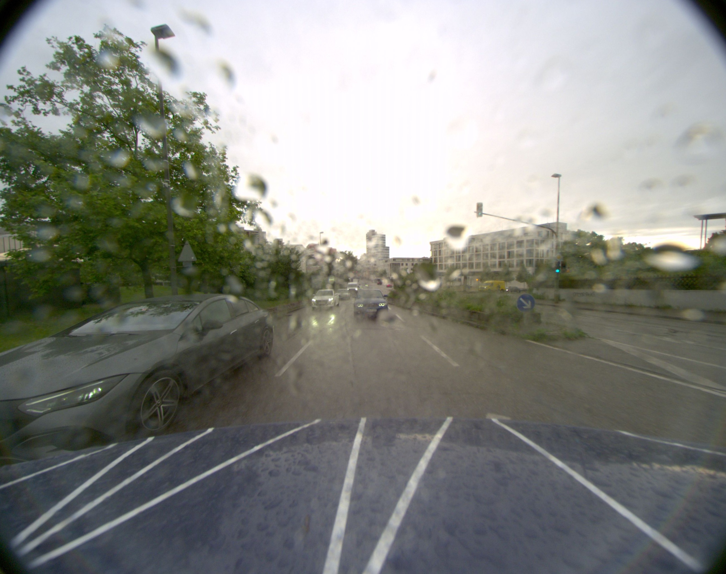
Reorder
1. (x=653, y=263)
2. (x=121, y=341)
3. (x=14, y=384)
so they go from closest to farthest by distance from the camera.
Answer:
(x=14, y=384) → (x=121, y=341) → (x=653, y=263)

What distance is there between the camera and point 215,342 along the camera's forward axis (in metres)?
3.96

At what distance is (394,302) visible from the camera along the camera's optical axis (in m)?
21.3

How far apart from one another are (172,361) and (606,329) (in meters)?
12.0

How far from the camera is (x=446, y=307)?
39.9 feet

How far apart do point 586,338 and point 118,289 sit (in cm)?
3572

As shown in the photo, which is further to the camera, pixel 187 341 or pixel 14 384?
pixel 187 341

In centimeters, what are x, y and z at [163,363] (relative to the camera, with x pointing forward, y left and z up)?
(296, 234, -85)

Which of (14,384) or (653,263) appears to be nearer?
(14,384)

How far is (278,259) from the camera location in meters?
22.7

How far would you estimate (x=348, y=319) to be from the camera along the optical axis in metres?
13.0

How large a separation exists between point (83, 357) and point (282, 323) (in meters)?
9.55

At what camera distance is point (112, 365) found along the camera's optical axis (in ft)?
8.80

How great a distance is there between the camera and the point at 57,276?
942cm

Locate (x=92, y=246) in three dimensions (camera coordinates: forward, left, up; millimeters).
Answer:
(10208, 10893, 1731)

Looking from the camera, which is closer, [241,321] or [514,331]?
[241,321]

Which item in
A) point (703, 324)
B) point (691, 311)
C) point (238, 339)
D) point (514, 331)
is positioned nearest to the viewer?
point (238, 339)

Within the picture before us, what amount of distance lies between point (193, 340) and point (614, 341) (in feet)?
31.9

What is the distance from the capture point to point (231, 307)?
4877 mm

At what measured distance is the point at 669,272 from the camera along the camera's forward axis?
15.1 meters

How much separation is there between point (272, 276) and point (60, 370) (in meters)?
20.9

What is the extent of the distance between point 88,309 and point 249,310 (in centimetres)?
2547

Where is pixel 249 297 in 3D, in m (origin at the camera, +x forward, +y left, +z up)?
(17.98, 8.12, -0.57)
